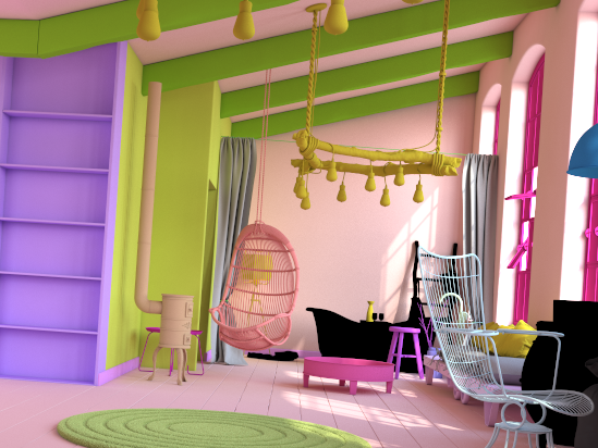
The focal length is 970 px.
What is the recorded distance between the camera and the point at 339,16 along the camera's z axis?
411 cm

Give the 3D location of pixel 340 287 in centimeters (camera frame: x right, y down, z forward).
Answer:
(57, 90, 1365)

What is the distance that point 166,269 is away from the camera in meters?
10.4

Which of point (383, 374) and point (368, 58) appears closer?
point (383, 374)

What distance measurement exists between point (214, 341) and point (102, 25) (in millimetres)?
4914

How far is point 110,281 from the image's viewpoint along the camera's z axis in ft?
27.8

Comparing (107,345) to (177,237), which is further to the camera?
(177,237)

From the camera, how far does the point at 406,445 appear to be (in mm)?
6183

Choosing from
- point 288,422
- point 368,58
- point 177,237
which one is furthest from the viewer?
point 368,58

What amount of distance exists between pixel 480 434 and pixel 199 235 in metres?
4.38

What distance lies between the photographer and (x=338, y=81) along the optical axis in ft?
38.1

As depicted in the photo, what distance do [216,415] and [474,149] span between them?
8111 millimetres

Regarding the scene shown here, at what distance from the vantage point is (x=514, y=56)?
11.5m

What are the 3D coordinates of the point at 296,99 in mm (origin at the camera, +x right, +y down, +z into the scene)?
(-36, -1472, 11595)

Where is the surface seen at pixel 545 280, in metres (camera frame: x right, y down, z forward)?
(2.29, 0.53, 9.34)

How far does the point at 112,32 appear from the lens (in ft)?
24.7

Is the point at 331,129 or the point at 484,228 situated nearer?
the point at 484,228

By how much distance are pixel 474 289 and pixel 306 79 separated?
3.18 m

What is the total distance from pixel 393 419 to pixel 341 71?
209 inches

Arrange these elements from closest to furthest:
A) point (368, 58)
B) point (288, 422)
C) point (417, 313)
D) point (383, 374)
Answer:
point (288, 422), point (383, 374), point (368, 58), point (417, 313)

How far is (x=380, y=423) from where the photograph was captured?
23.5 ft

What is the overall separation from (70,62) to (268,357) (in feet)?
18.3

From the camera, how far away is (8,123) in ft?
27.8
